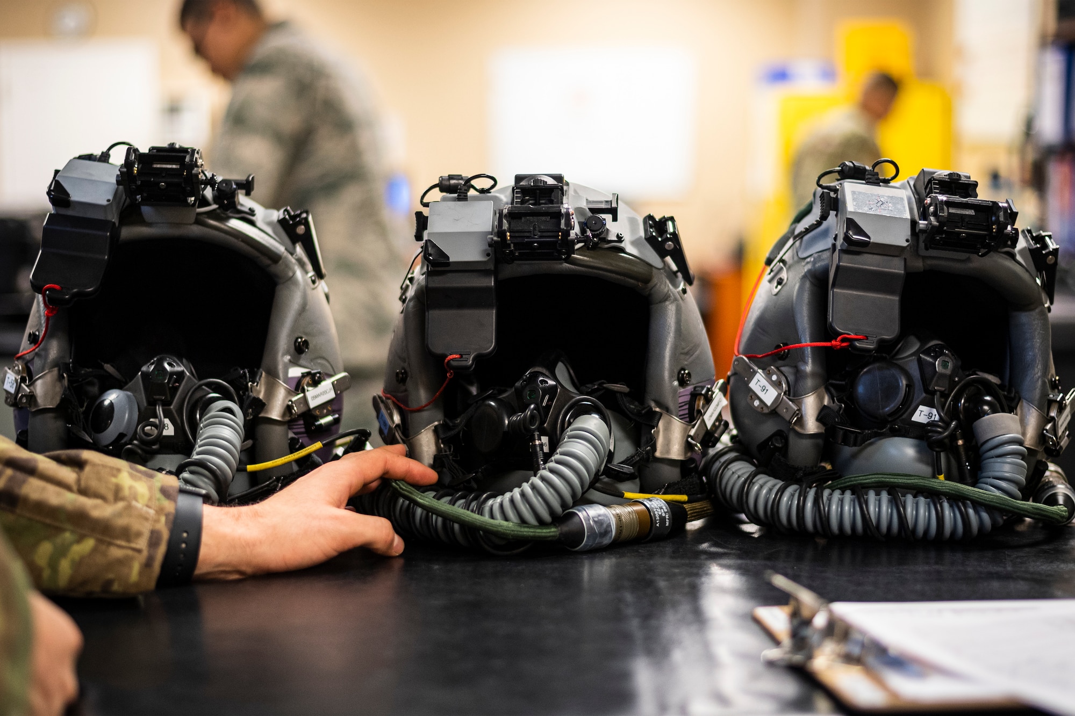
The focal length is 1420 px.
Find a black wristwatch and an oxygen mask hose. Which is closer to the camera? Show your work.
Black wristwatch: pixel (183, 539), depth ≈ 93.6 cm
Oxygen mask hose: pixel (889, 503), depth ≈ 103.2 cm
Compare the depths: 93.6 < 103.2
Closer to the camera: black wristwatch
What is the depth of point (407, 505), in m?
1.046
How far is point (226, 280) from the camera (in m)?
1.187
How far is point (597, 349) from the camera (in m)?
1.184
